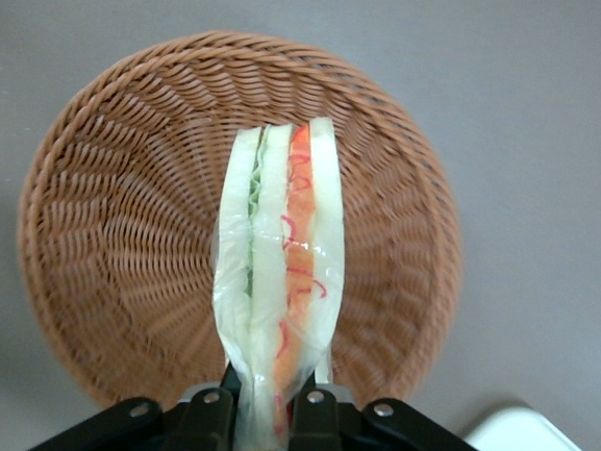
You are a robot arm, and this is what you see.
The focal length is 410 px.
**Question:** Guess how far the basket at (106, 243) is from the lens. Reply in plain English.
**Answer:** From the lens, the basket at (106, 243) is about 312 millimetres away.

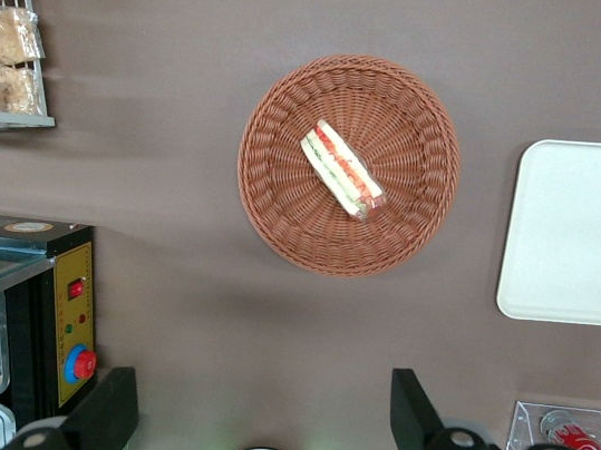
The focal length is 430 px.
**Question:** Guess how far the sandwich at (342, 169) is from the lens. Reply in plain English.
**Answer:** From the lens, the sandwich at (342, 169) is about 536 millimetres away.

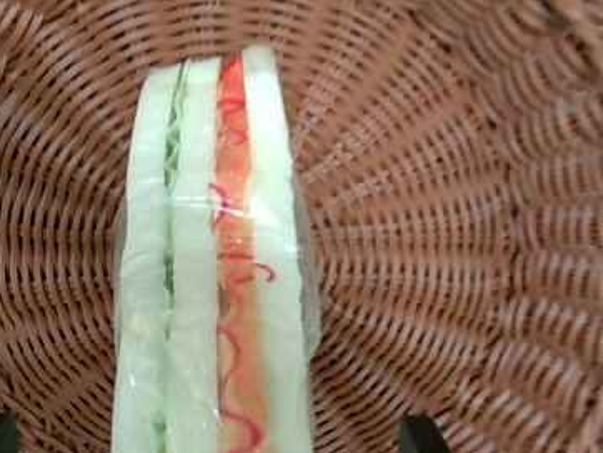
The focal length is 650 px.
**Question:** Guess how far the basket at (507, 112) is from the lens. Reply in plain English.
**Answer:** From the lens, the basket at (507, 112) is about 242 millimetres away.

